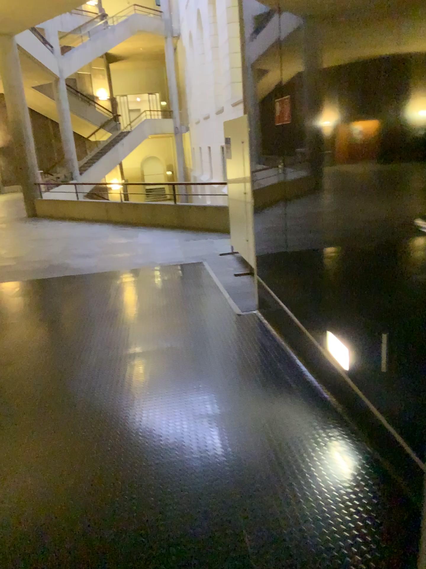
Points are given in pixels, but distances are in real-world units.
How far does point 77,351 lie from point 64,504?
1.72m

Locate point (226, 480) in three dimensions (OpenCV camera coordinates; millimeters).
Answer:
(59, 835, 1950)

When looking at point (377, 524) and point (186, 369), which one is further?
point (186, 369)

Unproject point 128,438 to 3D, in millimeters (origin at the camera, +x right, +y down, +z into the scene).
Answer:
(-414, 791, 2336)

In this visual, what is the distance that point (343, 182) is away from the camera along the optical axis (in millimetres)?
2094

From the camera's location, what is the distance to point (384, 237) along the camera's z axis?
5.74 feet

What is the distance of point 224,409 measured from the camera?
2.55 meters

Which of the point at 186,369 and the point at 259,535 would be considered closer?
the point at 259,535

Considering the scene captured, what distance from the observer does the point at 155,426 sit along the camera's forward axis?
2.42 metres

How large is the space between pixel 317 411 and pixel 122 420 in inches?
40.7

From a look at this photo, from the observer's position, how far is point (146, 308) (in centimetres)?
445

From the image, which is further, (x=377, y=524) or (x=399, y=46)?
(x=377, y=524)

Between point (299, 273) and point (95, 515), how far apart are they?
1833 mm

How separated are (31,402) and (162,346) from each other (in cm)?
106

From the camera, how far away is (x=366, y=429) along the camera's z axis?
211 cm

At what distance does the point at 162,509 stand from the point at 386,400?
0.98 meters

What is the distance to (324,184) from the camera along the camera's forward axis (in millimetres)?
2365

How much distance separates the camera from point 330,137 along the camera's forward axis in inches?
86.3

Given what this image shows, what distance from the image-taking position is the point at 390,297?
69.2 inches

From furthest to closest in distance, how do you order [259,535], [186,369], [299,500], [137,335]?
1. [137,335]
2. [186,369]
3. [299,500]
4. [259,535]

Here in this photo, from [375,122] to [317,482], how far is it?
141 centimetres

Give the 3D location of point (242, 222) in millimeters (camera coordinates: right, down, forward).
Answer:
(287, -537, 4520)

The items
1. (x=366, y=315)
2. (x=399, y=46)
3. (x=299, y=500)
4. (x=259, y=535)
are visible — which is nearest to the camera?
(x=399, y=46)
